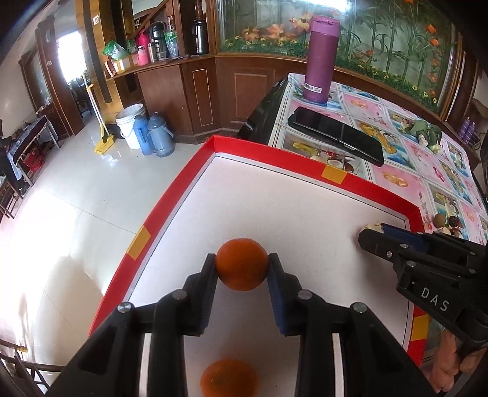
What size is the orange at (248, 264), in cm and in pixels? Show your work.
Physical size: about 3.1 cm
Endpoints: (215, 264), (267, 264)
Apparent size = 267 - 215 = 52 px
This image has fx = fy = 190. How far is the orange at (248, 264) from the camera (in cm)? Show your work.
Distance = focal length * physical size / apparent size = 190 * 3.1 / 52 = 11.3 cm
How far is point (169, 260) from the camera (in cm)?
14.0
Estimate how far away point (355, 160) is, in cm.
23.6
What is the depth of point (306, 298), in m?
0.074
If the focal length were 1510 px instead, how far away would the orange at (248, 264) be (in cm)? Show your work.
Distance = focal length * physical size / apparent size = 1510 * 3.1 / 52 = 90.0 cm
